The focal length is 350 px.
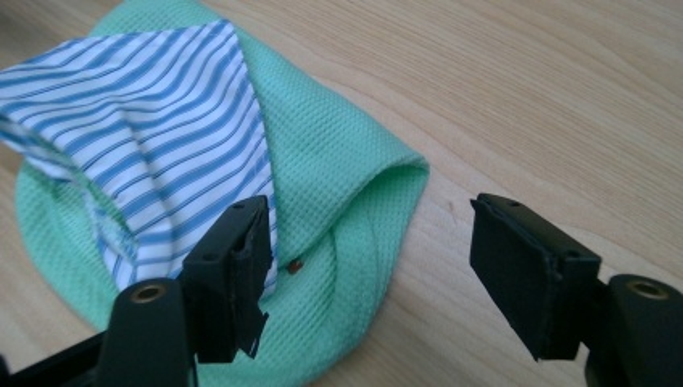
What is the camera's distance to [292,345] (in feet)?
0.395

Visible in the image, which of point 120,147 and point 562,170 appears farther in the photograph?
point 562,170

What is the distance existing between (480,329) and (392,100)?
0.110 metres

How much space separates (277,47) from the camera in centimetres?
18.9

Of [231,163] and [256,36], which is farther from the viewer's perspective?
[256,36]

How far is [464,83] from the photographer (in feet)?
0.589

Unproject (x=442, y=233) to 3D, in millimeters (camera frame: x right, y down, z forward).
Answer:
(42, 17, 147)

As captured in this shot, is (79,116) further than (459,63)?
No

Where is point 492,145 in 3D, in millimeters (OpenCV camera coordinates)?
(71, -22, 164)

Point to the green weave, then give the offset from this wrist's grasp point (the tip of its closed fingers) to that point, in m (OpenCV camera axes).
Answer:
(339, 162), offset (-0.010, -0.019, 0.024)

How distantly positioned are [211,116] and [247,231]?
0.290 feet

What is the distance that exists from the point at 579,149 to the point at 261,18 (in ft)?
0.587

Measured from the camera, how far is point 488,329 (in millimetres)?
132

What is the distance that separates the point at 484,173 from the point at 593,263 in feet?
0.324

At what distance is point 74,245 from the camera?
5.51 inches

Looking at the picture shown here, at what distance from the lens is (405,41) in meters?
0.191

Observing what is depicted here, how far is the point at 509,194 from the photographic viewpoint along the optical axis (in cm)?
15.4

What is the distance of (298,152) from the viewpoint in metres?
0.139
